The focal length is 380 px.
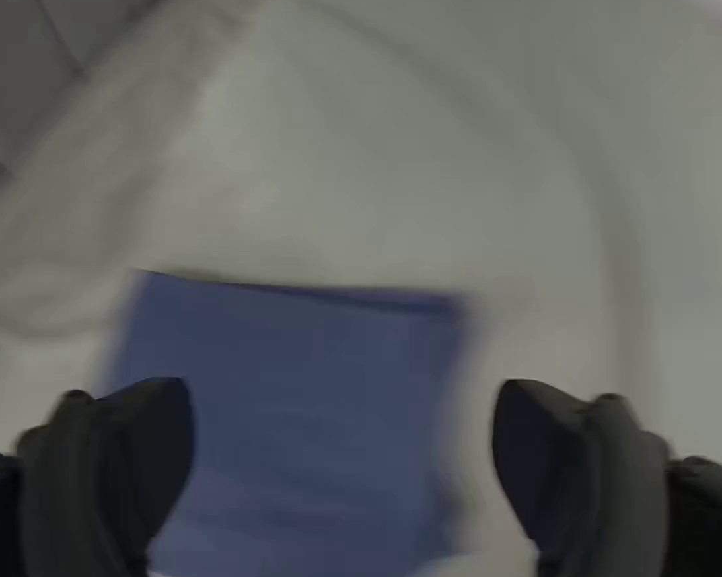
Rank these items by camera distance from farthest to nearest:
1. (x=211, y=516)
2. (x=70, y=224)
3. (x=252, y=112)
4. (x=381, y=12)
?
(x=381, y=12) → (x=252, y=112) → (x=70, y=224) → (x=211, y=516)

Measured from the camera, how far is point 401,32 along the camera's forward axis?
368 mm

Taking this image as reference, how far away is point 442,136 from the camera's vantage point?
1.038 ft

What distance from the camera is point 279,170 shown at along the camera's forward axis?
0.963 ft

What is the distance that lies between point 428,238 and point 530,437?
0.21 m

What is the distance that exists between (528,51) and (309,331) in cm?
42.3

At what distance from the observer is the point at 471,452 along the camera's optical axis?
238mm

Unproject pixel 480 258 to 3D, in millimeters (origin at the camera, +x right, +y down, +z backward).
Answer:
(93, -21, -282)

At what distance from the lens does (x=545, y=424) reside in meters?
0.08

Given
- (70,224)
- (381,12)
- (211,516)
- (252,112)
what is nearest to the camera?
(211,516)

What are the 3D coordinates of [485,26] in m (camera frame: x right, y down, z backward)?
(0.169, -0.331, -0.387)

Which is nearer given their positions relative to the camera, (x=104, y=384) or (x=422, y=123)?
(x=104, y=384)

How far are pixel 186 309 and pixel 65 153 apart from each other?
236mm

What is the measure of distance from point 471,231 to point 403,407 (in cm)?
14.5

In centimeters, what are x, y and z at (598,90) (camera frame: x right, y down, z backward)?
(30.4, -23.1, -36.4)

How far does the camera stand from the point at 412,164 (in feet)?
1.00

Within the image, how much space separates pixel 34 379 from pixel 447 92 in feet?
1.49

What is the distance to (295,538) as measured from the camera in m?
0.20

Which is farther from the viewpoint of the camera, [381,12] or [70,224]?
[381,12]

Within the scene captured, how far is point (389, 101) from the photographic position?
0.33 m

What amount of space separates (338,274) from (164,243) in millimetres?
138

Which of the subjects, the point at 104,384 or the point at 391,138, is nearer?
the point at 104,384

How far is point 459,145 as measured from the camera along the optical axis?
12.40 inches
